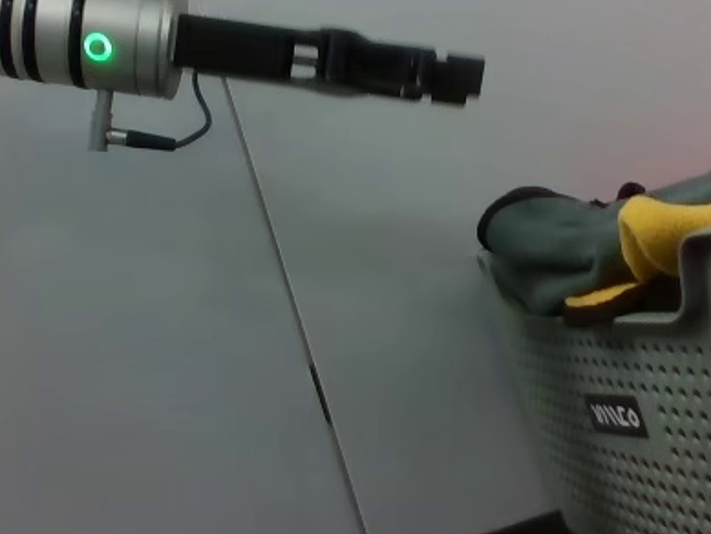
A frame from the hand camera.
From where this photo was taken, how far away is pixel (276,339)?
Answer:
28.5 inches.
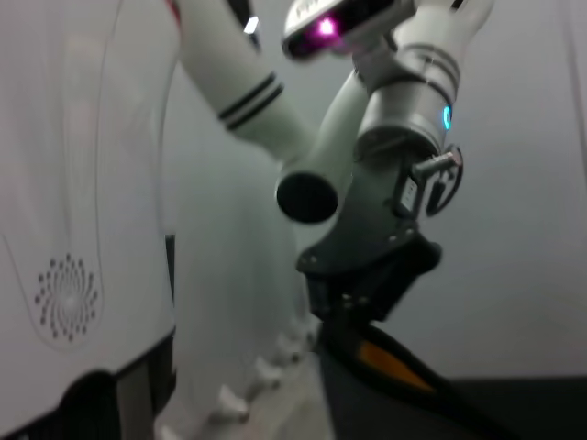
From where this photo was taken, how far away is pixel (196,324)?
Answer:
87.4 inches.
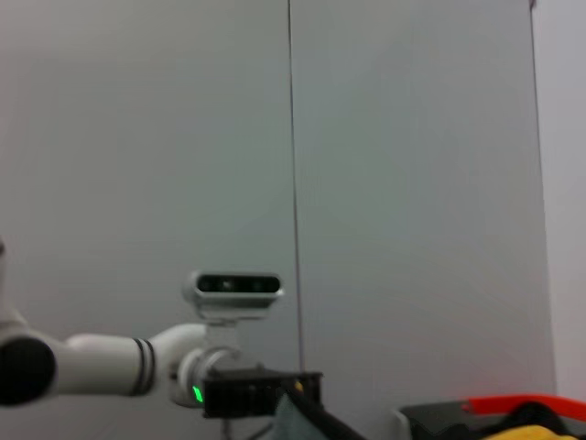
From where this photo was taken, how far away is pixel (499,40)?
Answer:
34.4 inches.
